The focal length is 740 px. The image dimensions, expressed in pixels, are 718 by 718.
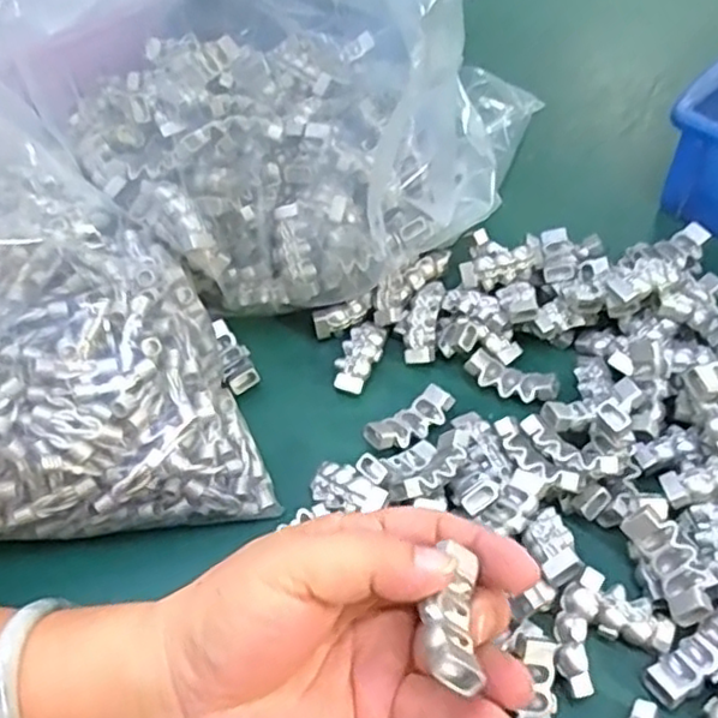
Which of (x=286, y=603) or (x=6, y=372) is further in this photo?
(x=6, y=372)

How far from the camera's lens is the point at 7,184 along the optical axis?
0.38 metres

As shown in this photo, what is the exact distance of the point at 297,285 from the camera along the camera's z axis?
0.39 metres

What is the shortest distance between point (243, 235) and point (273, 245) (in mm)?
16

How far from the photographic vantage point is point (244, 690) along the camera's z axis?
0.748ft

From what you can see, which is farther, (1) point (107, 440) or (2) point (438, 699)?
(1) point (107, 440)

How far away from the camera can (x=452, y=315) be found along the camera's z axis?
1.337 feet

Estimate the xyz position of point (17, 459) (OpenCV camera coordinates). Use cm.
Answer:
(-13.8, 4.1, 29.9)

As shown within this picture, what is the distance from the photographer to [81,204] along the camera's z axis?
14.79 inches

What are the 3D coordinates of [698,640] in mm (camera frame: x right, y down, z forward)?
(138, 114, 300)

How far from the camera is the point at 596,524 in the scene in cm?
33.7

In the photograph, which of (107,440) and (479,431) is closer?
(107,440)

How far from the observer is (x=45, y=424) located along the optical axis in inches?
11.93

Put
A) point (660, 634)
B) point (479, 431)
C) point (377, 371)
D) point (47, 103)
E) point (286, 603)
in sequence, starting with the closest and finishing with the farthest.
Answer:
1. point (286, 603)
2. point (660, 634)
3. point (479, 431)
4. point (377, 371)
5. point (47, 103)

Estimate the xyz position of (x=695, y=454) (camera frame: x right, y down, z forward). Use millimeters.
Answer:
(157, 44, 345)

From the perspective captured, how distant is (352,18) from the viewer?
18.68 inches

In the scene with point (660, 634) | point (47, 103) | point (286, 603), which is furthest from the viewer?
point (47, 103)

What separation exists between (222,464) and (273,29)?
0.31 m

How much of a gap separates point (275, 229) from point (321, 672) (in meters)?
0.22

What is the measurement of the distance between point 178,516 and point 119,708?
0.11 meters

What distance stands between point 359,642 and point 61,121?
358 millimetres

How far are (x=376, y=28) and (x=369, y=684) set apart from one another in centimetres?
39.4

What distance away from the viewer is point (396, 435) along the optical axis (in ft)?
1.19
